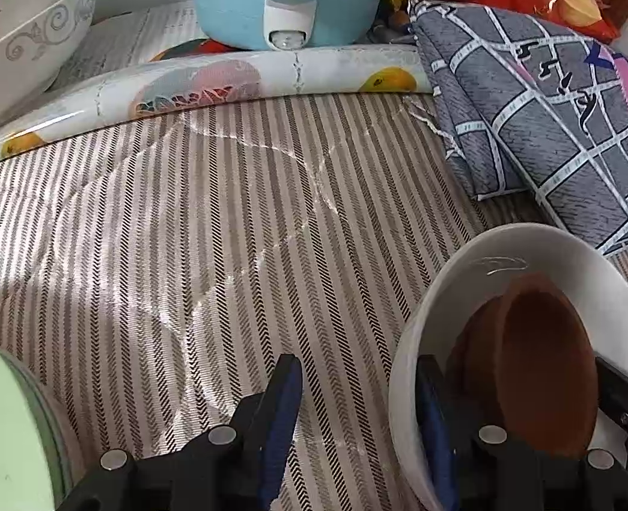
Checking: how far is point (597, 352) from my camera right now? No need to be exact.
12cm
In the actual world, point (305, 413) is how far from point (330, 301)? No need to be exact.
5cm
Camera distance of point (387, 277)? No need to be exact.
17cm
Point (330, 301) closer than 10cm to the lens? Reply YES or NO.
NO
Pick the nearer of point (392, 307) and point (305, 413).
point (305, 413)
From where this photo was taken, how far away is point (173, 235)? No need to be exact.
17cm
